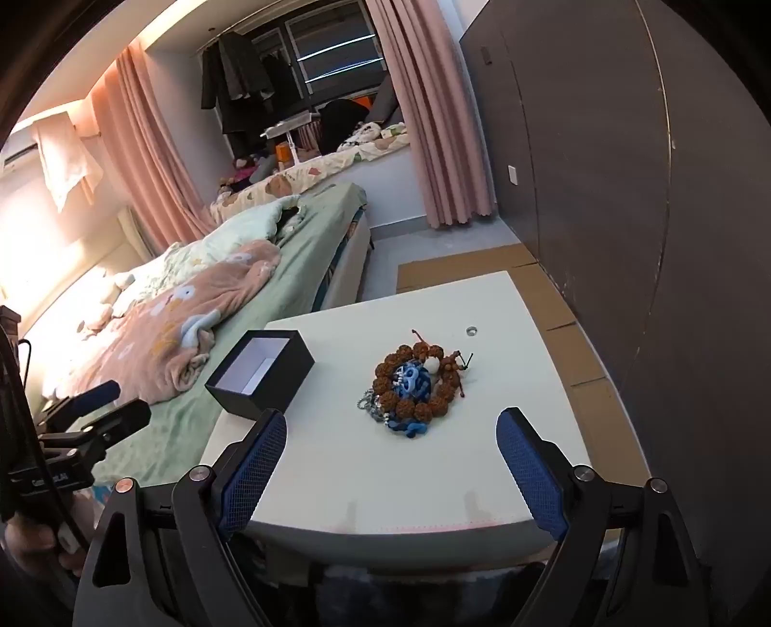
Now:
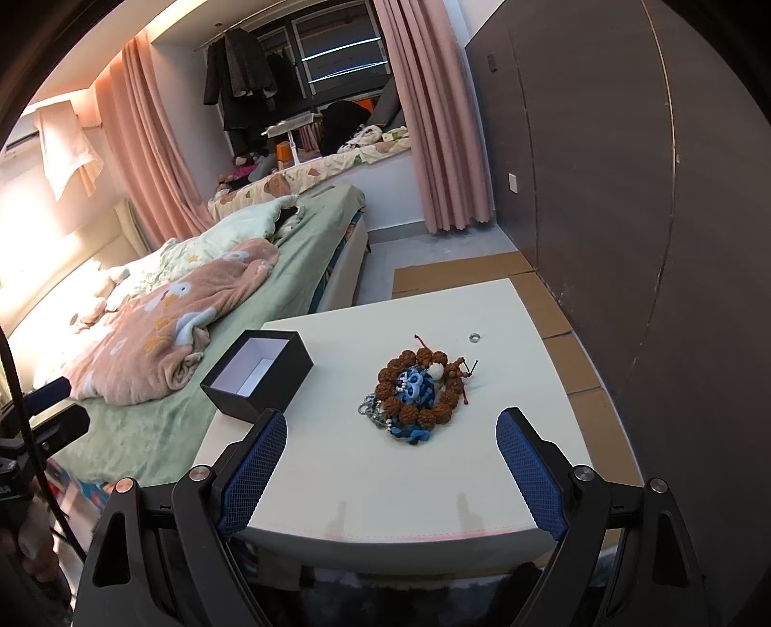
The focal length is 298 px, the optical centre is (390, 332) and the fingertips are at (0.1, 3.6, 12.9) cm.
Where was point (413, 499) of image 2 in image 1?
[413, 491]
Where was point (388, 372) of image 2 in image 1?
[385, 367]
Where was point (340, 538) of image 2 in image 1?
[347, 531]
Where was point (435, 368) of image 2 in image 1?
[431, 361]
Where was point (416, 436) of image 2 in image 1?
[413, 429]
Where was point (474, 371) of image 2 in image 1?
[470, 364]
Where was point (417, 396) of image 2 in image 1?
[413, 390]
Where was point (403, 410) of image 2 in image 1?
[399, 404]
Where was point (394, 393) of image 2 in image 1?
[390, 387]
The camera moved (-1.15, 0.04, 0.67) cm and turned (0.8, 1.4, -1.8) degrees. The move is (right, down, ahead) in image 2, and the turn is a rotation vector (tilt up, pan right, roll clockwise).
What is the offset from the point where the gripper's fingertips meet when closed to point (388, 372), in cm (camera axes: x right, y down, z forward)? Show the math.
In image 1: (385, 367)
Lens distortion: small
Without the rotation = (385, 367) rotated by (-0.8, -1.4, 1.8) degrees = (377, 371)
Parallax in x = 377 − 388 = -11 px
Pixels from centre = 377 − 390 = -13 px
Depth = (focal length × move right − pixels from centre × move ahead) / parallax = (298 × (-1.15) − (-13) × 0.67) / (-11) = (-342.7 − (-8.71)) / (-11) = -333.99 / (-11) = 30.4 cm
Right of the camera = (x − centre x) × depth / focal length = (388 − 390) × 30.4 / 298 = -0.2 cm
Down from the camera = (y − centre y) × depth / focal length = (372 − 332) × 30.4 / 298 = 4.1 cm
From the fingertips = (right, down, depth) − fingertips = (-0.2, 4.1, 30.4) − (0.1, 3.6, 12.9) = (-0.3, 0.5, 17.5) cm
Between the fingers? no
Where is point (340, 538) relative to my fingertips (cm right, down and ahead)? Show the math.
In image 1: (347, 531)
Lens distortion: too large to triangulate
Depth by eye ≈ 20.2 cm
Right of the camera ≈ -4.1 cm
Down from the camera ≈ 17.2 cm
From the fingertips = (right, down, depth) − fingertips = (-4.1, 17.2, 20.2) − (0.1, 3.6, 12.9) = (-4.2, 13.6, 7.3) cm
Between the fingers? no
